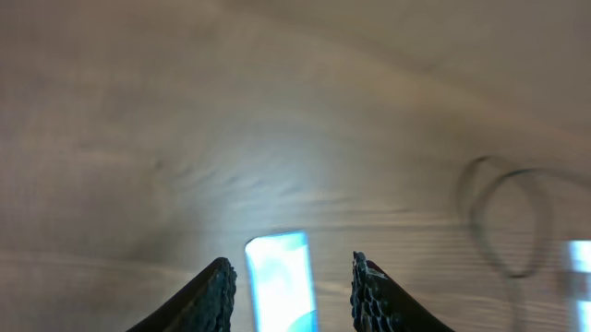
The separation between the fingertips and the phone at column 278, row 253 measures 297 mm.
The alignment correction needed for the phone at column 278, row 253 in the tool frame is 23 mm to the left and 194 mm down.
